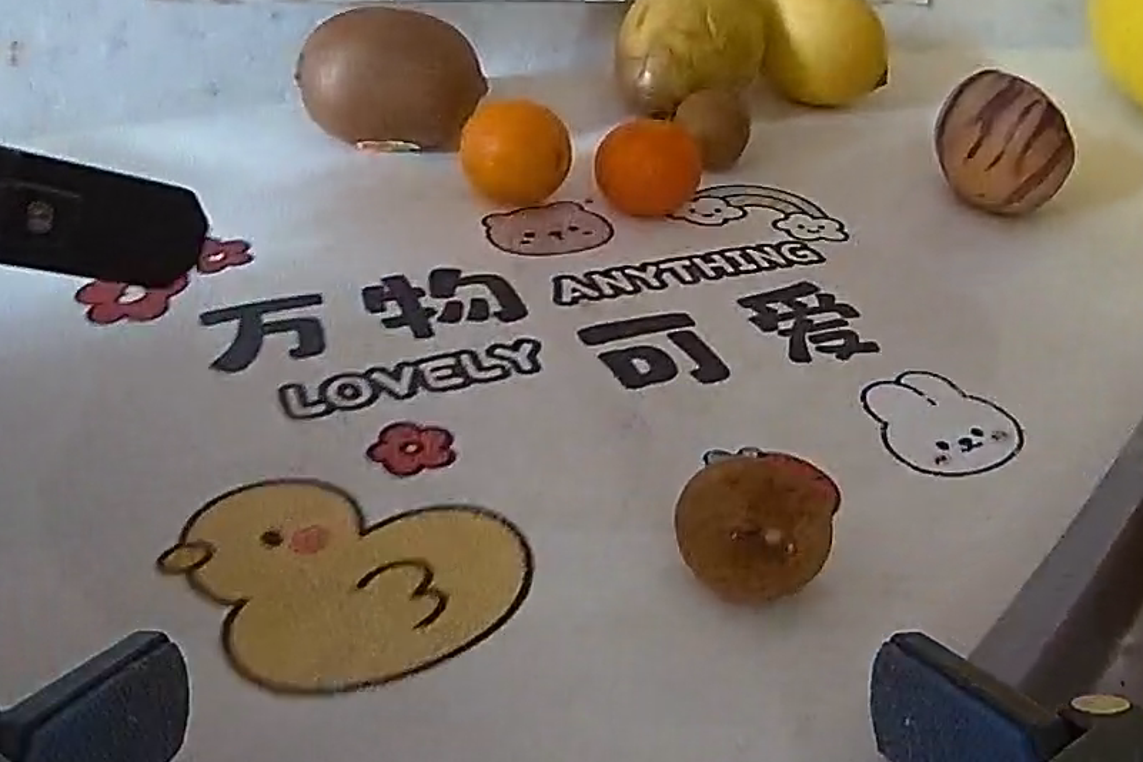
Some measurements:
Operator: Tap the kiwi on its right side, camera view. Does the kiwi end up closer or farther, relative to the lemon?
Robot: Farther
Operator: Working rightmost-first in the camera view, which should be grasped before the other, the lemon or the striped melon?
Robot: The striped melon
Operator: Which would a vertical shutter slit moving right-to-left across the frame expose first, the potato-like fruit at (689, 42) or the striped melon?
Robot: The striped melon
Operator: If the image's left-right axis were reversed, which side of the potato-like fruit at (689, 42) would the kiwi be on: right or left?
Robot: Right
